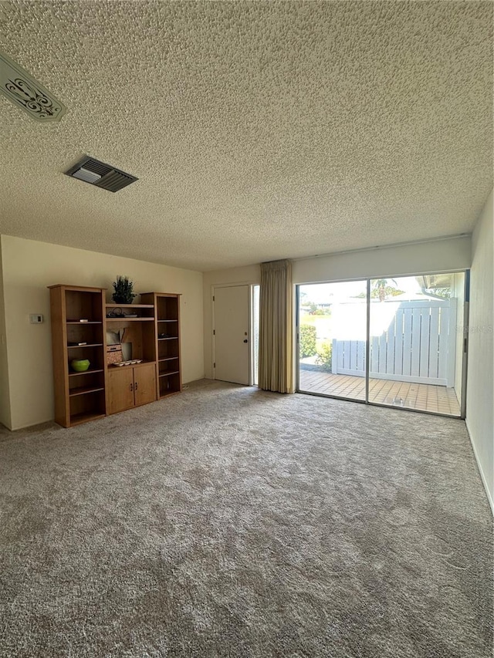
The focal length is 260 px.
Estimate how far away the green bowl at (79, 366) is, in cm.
361.1
